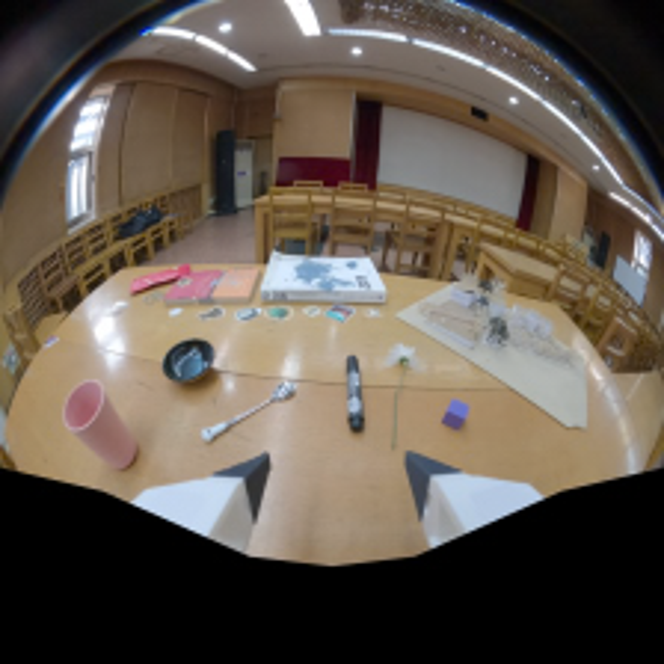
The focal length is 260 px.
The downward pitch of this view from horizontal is 36°.
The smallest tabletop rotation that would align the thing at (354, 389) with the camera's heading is 2°.
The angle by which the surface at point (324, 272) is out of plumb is 89°.
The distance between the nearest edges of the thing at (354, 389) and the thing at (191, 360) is 20.5 cm.
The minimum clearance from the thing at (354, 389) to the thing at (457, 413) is 11.4 cm.
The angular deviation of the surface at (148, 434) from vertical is 90°.
